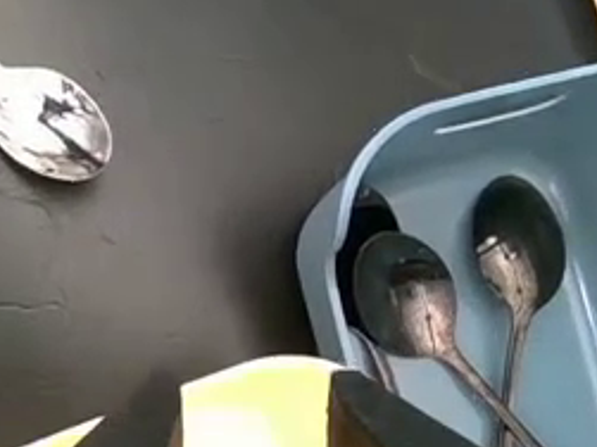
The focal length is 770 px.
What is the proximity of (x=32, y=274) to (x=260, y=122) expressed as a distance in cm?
10.3

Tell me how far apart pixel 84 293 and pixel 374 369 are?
0.111 m

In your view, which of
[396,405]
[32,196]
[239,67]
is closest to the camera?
[396,405]

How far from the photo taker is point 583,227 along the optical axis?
32.4 centimetres

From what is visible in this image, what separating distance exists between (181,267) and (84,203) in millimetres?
42

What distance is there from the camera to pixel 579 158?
316mm

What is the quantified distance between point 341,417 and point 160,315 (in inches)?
7.41

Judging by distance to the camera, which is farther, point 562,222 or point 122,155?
point 562,222

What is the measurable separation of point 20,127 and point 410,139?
0.429ft

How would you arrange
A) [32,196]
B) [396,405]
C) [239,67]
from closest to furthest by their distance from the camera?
1. [396,405]
2. [32,196]
3. [239,67]

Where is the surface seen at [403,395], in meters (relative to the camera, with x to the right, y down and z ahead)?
(0.039, 0.065, 0.297)

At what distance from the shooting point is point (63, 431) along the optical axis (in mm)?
256

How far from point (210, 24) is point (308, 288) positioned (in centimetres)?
10.8

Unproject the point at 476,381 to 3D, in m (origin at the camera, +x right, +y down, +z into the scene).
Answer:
(0.067, 0.061, 0.303)

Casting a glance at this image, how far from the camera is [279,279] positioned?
0.961 ft

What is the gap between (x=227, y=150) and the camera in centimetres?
29.3

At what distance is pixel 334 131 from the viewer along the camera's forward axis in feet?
1.016

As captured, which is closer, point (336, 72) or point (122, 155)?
point (122, 155)

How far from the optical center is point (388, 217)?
0.957 ft

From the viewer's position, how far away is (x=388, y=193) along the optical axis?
11.98 inches

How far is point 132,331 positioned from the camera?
270 mm

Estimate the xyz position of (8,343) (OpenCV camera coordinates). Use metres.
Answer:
(-0.100, 0.041, 0.254)

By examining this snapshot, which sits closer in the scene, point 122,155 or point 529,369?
point 122,155
